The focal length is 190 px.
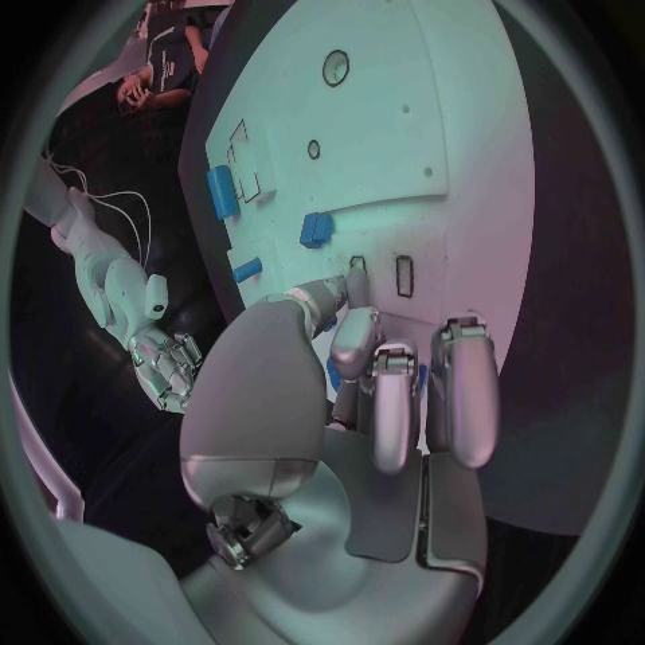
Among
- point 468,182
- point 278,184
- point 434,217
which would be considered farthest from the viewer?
point 278,184

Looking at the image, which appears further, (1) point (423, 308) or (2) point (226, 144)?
(2) point (226, 144)

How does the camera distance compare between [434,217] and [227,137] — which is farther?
[227,137]

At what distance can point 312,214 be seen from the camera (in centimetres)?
14.3

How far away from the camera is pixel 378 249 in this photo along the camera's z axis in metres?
0.121

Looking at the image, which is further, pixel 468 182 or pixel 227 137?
pixel 227 137

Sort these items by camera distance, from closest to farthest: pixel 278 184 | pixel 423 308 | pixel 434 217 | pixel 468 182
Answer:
pixel 468 182 < pixel 434 217 < pixel 423 308 < pixel 278 184

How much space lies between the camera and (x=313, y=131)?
0.362ft

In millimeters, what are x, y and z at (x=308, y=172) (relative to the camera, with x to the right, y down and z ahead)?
(-13, -99, 132)

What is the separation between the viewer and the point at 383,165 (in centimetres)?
9.2

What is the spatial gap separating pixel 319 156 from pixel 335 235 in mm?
53

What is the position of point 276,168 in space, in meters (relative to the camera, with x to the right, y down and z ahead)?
(-0.049, -0.124, 0.156)

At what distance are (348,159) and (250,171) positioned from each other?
0.116 metres

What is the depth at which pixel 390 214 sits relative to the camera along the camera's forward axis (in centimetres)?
10.7

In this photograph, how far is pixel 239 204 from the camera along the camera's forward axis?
0.229 m

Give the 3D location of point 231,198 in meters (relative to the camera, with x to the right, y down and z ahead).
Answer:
(-0.132, -0.141, 0.217)

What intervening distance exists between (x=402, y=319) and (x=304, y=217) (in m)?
0.113

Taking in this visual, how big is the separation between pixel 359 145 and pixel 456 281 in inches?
3.62

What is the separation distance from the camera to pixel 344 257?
145 millimetres

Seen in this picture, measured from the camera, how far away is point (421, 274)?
0.352 feet

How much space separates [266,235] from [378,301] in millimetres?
155

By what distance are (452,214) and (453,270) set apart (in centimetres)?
2.7

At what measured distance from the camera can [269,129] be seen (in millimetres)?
139
